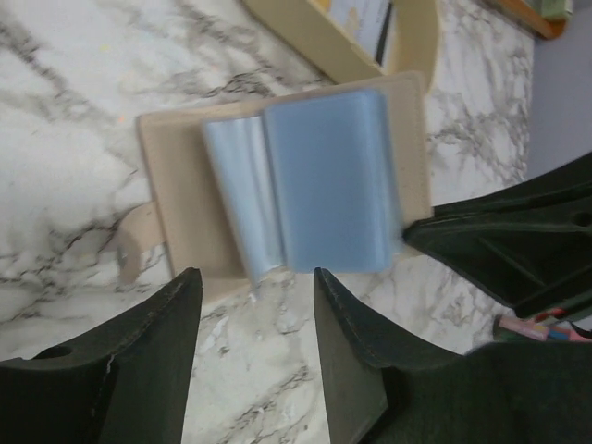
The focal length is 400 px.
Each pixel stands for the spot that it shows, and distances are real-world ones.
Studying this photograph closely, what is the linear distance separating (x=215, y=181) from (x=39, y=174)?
0.089m

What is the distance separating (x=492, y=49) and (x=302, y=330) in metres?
0.482

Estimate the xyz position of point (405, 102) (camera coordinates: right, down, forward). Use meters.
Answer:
(0.052, -0.057, 0.194)

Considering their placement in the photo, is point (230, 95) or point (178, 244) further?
point (230, 95)

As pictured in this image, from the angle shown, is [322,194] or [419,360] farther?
[322,194]

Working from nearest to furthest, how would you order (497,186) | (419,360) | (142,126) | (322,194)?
(419,360) < (142,126) < (322,194) < (497,186)

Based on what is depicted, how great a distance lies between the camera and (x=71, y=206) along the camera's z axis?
0.170 meters

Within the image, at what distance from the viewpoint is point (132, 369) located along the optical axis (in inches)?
2.85

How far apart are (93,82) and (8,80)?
0.033 metres

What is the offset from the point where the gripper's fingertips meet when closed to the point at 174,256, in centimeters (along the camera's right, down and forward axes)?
(-5.0, -0.2, 6.0)

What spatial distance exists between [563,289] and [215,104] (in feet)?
0.696

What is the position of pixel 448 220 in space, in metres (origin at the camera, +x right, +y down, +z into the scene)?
(0.079, -0.001, 0.213)

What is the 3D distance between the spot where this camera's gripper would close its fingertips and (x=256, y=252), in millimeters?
69

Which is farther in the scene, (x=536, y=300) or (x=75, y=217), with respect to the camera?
(x=536, y=300)

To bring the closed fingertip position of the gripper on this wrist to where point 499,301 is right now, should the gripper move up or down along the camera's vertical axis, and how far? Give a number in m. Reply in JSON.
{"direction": "down", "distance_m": 0.025}

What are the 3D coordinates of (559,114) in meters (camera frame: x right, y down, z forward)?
(0.447, -0.183, 0.700)

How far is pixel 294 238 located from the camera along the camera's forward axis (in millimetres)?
224

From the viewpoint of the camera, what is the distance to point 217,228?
22.8 cm

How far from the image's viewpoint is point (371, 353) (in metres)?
0.071

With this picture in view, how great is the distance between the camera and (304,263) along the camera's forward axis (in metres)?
0.226

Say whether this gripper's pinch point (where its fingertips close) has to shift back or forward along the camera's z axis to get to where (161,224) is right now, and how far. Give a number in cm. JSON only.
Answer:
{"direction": "forward", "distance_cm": 5.3}

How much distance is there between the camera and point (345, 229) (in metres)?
0.215

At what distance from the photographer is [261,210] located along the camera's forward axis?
216 millimetres

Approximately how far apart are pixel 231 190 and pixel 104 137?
2.51 inches

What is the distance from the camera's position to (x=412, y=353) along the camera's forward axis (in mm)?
71

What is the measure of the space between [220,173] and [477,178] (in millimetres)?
430

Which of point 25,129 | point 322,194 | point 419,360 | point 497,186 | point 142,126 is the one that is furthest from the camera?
point 497,186
